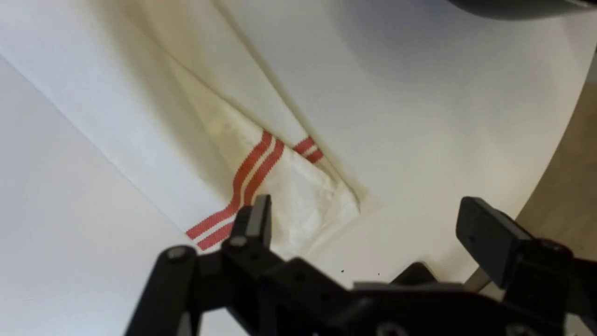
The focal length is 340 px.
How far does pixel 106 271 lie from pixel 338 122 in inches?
9.60

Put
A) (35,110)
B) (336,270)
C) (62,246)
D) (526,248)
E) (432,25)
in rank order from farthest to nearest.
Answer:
(336,270) > (432,25) > (62,246) > (35,110) > (526,248)

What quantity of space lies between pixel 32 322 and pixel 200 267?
287 mm

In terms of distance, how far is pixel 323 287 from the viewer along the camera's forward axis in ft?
0.288

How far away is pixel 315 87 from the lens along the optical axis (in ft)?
0.997

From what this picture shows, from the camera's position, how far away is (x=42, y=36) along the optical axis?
0.243 meters

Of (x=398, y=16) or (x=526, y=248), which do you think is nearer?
(x=526, y=248)

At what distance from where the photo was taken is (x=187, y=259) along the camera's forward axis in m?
0.103

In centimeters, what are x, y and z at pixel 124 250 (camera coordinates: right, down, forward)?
(-15.2, 7.1, 29.6)

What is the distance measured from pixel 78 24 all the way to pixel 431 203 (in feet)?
1.159

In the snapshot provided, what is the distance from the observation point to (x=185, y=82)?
0.904 ft

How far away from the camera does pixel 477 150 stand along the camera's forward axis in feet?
1.199

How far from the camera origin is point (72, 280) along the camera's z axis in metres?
0.291

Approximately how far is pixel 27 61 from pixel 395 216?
1.121 feet

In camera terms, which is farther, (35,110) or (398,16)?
(398,16)

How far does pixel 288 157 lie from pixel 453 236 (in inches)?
8.56

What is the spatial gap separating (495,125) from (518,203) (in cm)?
10.7

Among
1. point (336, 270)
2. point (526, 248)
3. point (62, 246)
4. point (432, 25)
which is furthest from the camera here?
point (336, 270)

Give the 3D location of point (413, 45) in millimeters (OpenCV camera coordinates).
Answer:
(106, -114, 317)

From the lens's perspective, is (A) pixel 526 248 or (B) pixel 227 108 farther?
(B) pixel 227 108

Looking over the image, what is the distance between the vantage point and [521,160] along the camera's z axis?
385mm

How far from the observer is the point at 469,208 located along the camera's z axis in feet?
0.499

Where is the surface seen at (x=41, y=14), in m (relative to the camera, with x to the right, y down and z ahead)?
(-0.181, -0.108, 0.240)
